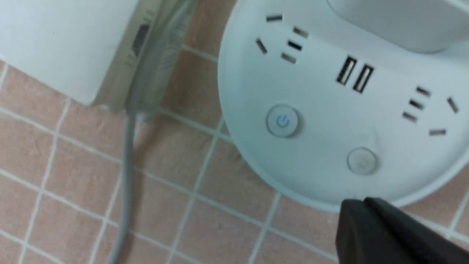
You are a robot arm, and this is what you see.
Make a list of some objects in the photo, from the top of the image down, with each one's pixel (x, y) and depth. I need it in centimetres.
1. white plastic box: [88, 51]; 16.4 cm
2. gray cable: [149, 64]; 18.5 cm

